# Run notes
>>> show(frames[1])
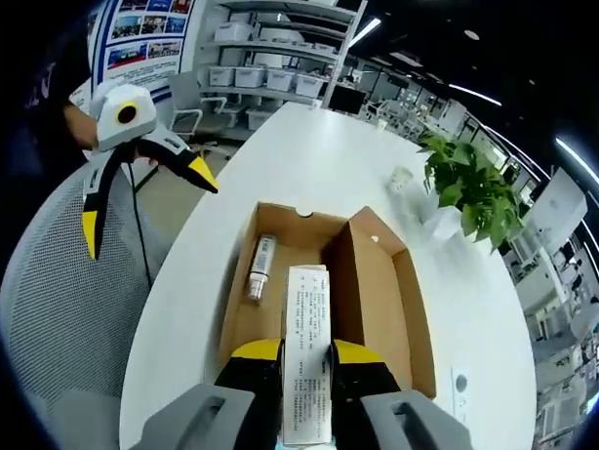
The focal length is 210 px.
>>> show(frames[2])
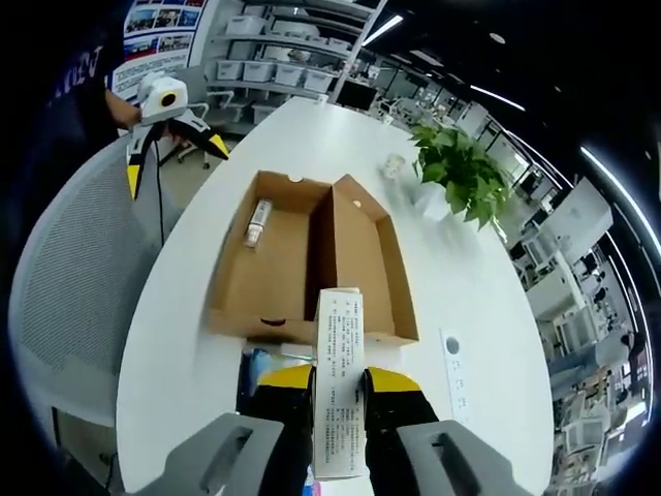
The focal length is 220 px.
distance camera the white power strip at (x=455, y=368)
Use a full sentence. The estimated depth of the white power strip at (x=455, y=368) from the camera is 14.5 inches.
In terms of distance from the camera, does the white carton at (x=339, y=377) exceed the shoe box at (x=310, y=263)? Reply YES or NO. NO
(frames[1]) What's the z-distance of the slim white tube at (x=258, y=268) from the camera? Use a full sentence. The slim white tube at (x=258, y=268) sits 11.8 inches from the camera.
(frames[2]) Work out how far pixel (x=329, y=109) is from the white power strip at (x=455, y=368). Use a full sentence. A straight line from pixel (x=329, y=109) to the white power strip at (x=455, y=368) would be 58.2 inches long.
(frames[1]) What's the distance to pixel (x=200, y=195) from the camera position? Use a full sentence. The distance between the lens and pixel (x=200, y=195) is 61.8 inches.
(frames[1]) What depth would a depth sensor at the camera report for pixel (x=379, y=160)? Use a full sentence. Looking through the camera, pixel (x=379, y=160) is about 32.9 inches away.
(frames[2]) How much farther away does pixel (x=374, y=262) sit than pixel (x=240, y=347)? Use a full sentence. With pixel (x=240, y=347) set to zero depth, pixel (x=374, y=262) sits at 5.7 inches.
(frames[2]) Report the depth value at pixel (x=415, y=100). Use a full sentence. The estimated depth of pixel (x=415, y=100) from the camera is 183.2 inches.
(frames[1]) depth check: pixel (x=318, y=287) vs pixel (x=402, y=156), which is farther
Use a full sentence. Between pixel (x=318, y=287) and pixel (x=402, y=156), the greater distance from the camera belongs to pixel (x=402, y=156).
